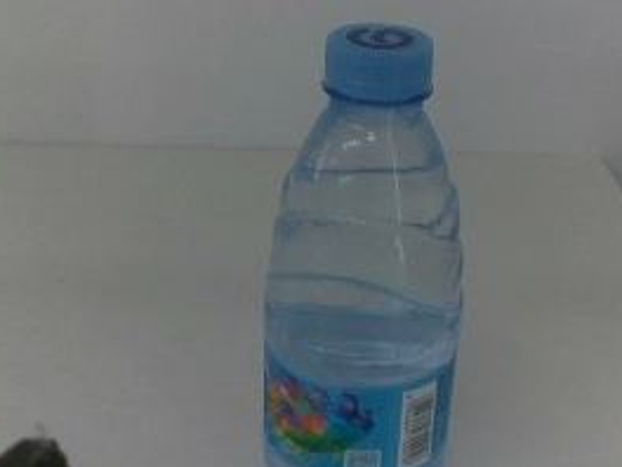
How far into the scene is the spot at <312, 397>, counting from the camera? Answer: 335 mm.
Range to the spot at <321, 232>? Answer: 326 mm.
Where along the depth axis is the spot at <283, 109>, counting from the camera? Answer: 627 mm.
Please determine how far apart the spot at <361, 60> and the spot at <97, 175> are. Answer: 343 mm.
Estimate how far from the lens the spot at <361, 60> is. Answer: 297 mm.
Compute the depth of the spot at <97, 175> in camera coordinates. Answer: 611 mm.
Need depth of the spot at <177, 154> from the camera. Answer: 640 mm.
If I drew a straight line from the spot at <177, 154> to the spot at <540, 175>, how long would it be? Answer: 219 mm.
